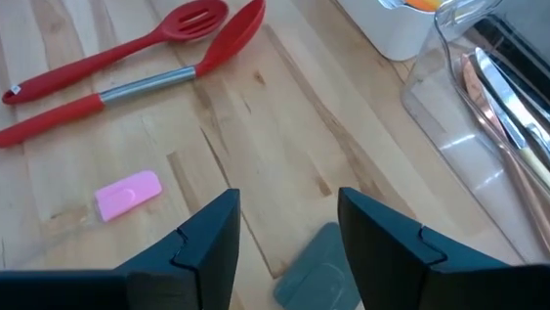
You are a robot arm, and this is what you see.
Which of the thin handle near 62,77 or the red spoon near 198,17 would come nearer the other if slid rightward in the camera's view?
the thin handle
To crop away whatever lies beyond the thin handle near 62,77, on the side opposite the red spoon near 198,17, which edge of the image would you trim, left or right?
left
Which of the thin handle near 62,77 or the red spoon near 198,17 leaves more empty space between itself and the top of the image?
the thin handle
